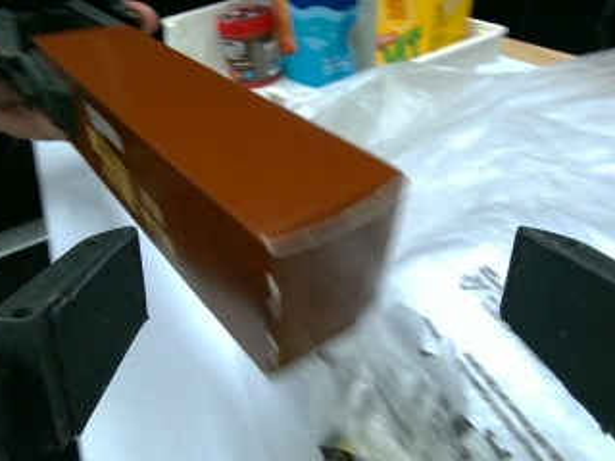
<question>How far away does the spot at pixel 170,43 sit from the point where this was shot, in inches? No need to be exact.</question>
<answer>approx. 18in</answer>
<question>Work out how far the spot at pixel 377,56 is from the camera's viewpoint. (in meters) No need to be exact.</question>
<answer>approx. 0.39m</answer>
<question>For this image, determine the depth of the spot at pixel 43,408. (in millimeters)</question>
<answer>approx. 62mm</answer>
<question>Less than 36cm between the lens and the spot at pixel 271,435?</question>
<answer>yep</answer>
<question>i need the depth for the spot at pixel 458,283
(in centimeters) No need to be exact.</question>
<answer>approx. 25cm</answer>
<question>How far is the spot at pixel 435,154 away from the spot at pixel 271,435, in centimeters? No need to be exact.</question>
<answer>approx. 18cm</answer>
